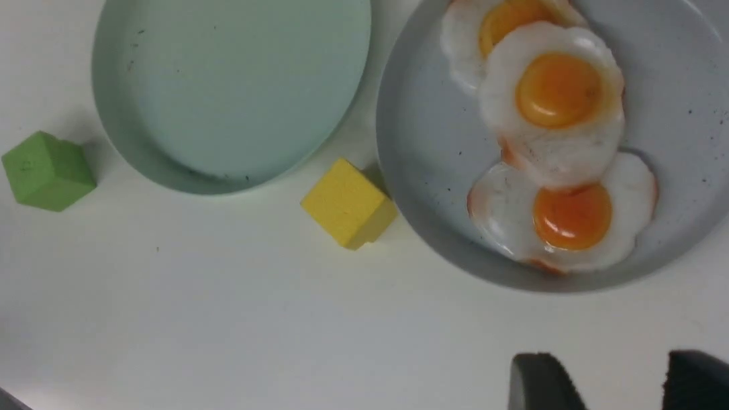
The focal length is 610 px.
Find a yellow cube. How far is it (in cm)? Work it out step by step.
Pixel: (348, 202)
Endpoints: (319, 180), (380, 235)
Size in the image = sqrt((380 - 319)^2 + (235 - 180)^2) = 82 px
Physical size: about 4.6 cm
Depth = focal length * physical size / size in the image = 610 * 4.6 / 82 = 34.2 cm
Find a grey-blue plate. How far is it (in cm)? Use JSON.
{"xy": [696, 100], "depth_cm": 30.1}
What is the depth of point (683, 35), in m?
0.305
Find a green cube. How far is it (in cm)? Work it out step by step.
Pixel: (47, 170)
Endpoints: (14, 194), (82, 149)
Size in the image = sqrt((82 - 14)^2 + (194 - 149)^2) = 82 px
Physical size: about 5.0 cm
Depth = focal length * physical size / size in the image = 610 * 5.0 / 82 = 37.2 cm
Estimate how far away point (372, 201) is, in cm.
31.3
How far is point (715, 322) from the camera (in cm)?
29.1
